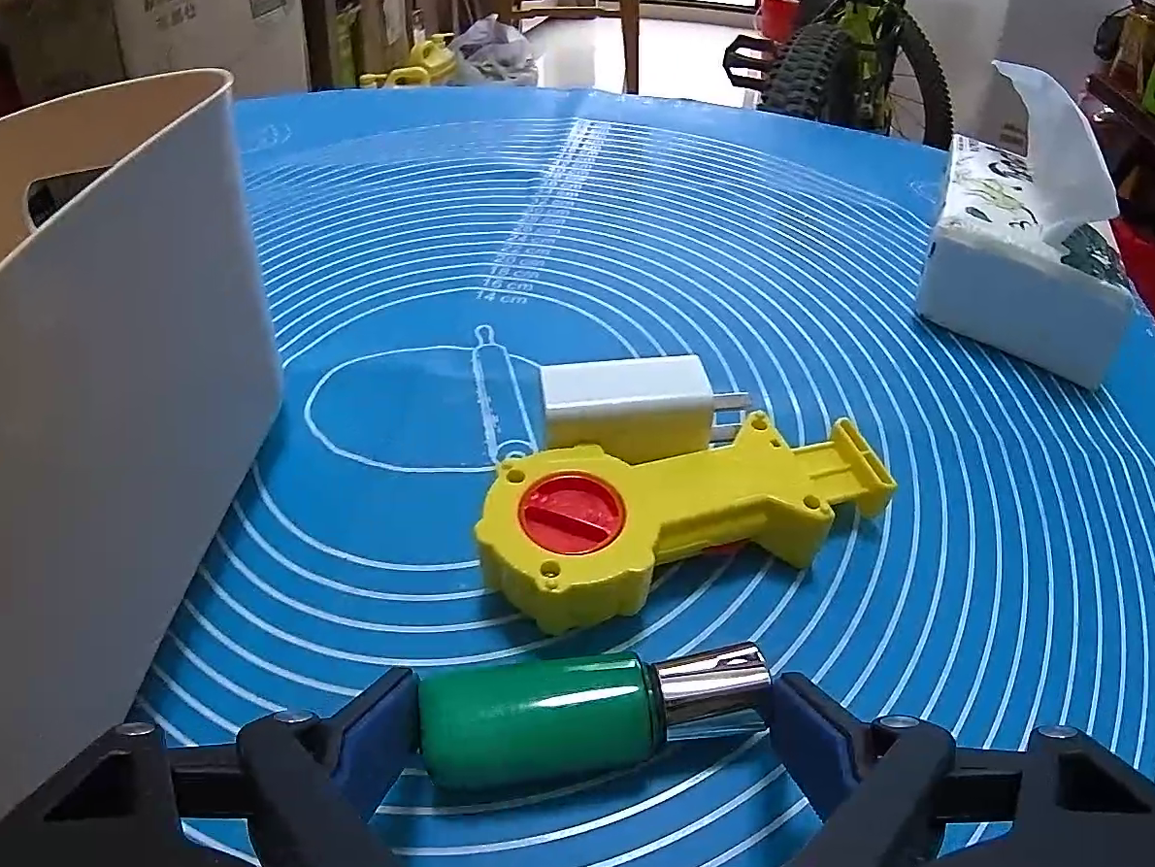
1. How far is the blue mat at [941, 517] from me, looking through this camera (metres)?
roughly 0.210 m
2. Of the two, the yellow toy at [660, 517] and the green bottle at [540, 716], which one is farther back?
the yellow toy
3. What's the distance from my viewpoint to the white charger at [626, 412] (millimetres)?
roughly 188 mm
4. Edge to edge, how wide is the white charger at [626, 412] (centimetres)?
roughly 2.9 cm
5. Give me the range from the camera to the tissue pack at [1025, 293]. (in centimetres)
roughly 24.2 cm
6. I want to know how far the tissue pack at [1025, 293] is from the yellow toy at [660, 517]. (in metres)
roughly 0.189 m
